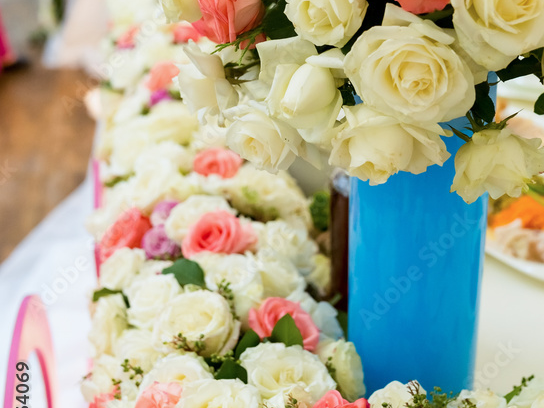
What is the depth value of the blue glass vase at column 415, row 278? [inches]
34.6 inches

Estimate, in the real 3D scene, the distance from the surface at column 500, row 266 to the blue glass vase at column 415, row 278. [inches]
13.3 inches

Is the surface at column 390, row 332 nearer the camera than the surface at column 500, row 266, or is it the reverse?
the surface at column 390, row 332

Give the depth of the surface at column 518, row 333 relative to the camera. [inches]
42.8 inches

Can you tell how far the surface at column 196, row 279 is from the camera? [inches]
38.1 inches

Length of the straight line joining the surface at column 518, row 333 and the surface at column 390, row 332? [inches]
8.9 inches

